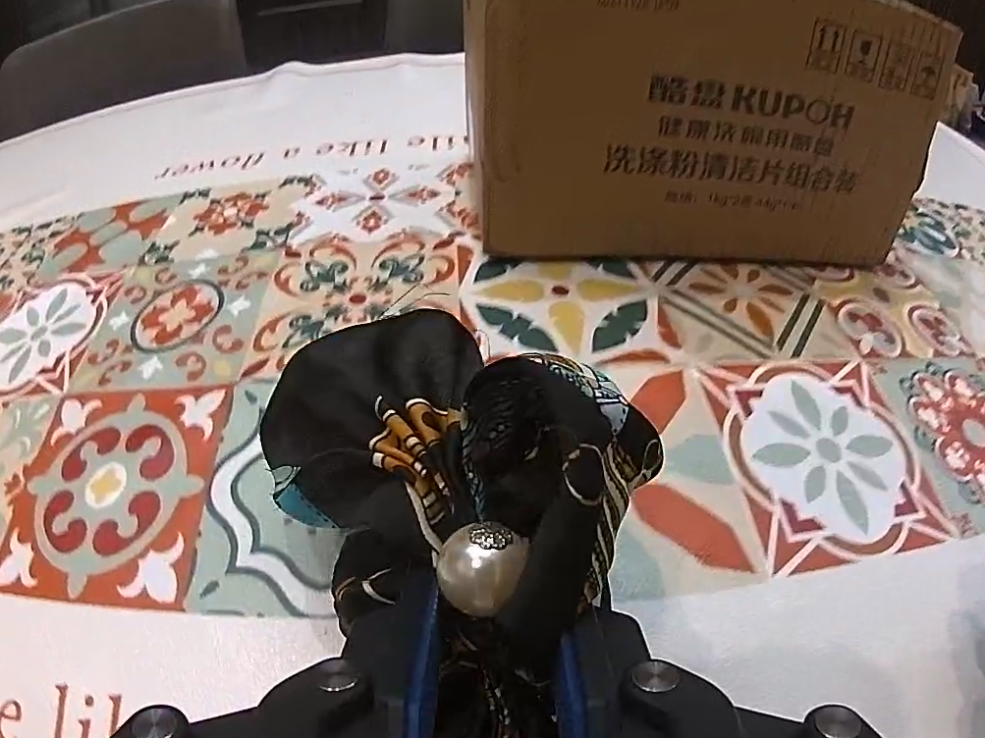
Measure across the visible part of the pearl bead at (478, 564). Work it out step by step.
Physical span ~ 1.5 cm
Opposite edges: (459, 610), (497, 524)
Span in the image = sqrt((497 - 459)**2 + (610 - 524)**2) = 94 px
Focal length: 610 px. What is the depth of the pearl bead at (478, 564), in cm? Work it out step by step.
Distance = focal length * physical span / span in the image = 610 * 1.5 / 94 = 9.7 cm
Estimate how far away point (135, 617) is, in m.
0.16
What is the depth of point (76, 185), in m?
0.38
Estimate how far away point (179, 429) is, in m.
0.21
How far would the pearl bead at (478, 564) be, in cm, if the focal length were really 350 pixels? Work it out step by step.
Distance = focal length * physical span / span in the image = 350 * 1.5 / 94 = 5.6 cm
